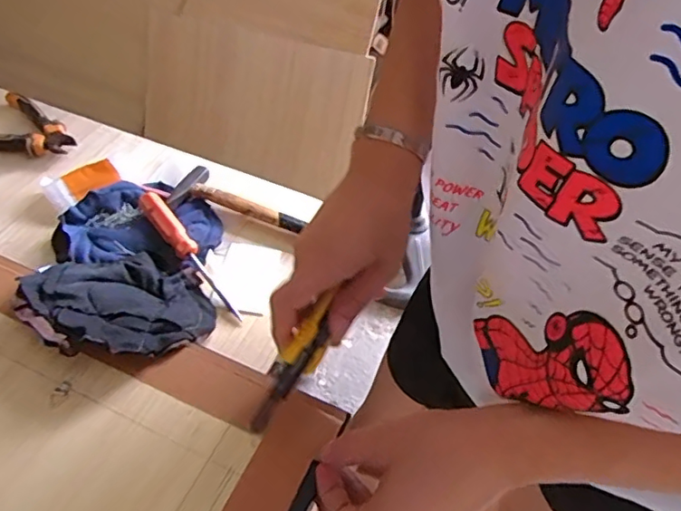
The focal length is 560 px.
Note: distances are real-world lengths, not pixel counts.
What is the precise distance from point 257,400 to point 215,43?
891mm

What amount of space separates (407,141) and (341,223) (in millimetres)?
78

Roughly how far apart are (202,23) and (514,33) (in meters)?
0.994

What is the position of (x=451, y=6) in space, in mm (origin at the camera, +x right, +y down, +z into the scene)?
(54, -121, 272)

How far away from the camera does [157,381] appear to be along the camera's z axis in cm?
42.6

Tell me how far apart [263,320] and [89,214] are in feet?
0.742

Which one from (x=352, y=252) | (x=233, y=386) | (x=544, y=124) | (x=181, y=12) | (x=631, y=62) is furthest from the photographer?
(x=181, y=12)

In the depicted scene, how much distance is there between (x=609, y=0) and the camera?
173mm

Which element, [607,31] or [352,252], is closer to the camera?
[607,31]

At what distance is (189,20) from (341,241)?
91.5cm

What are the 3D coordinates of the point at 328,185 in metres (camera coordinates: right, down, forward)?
(-0.024, -0.135, 1.076)

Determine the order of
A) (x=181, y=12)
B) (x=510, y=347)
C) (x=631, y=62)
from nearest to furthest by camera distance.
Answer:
(x=631, y=62) → (x=510, y=347) → (x=181, y=12)

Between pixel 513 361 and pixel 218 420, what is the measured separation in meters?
0.218

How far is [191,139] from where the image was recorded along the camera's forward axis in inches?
45.75

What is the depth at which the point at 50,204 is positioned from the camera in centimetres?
60.3

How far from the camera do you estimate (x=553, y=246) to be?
0.840 feet

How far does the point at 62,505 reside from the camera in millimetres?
368

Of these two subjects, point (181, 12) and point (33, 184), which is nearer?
point (33, 184)

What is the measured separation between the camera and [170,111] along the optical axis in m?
1.174

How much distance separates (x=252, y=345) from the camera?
1.665ft

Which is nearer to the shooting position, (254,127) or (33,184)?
(33,184)

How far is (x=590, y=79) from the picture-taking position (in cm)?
19.1

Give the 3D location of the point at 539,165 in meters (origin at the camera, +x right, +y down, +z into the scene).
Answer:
(0.082, -0.037, 0.233)
